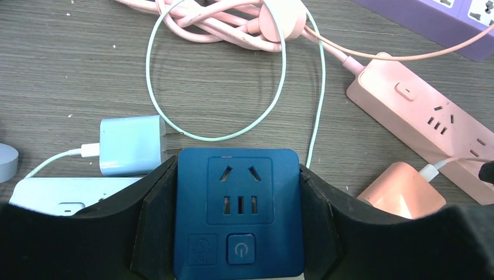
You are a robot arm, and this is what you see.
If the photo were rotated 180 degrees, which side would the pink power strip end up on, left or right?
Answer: Left.
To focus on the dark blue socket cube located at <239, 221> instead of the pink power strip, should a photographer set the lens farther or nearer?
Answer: Nearer.
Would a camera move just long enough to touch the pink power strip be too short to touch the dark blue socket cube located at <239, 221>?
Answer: No.
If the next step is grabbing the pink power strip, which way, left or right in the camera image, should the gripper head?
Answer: Right.
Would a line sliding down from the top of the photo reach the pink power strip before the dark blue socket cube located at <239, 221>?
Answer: Yes.
